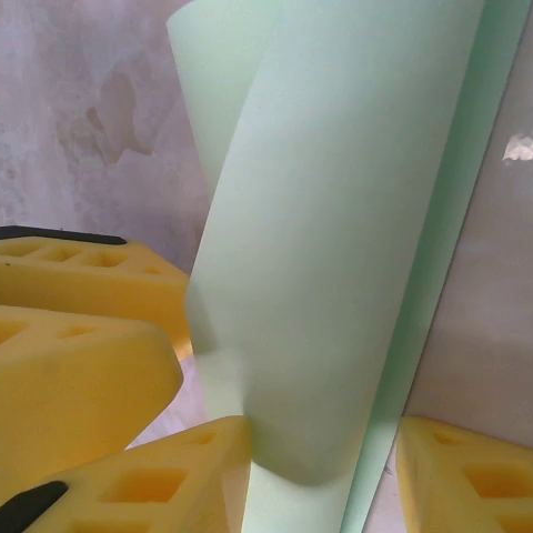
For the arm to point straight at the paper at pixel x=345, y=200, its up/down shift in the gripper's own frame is 0.051 metres up.
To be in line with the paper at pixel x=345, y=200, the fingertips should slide 0.003 metres right.
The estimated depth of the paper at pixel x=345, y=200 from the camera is 0.074 metres.
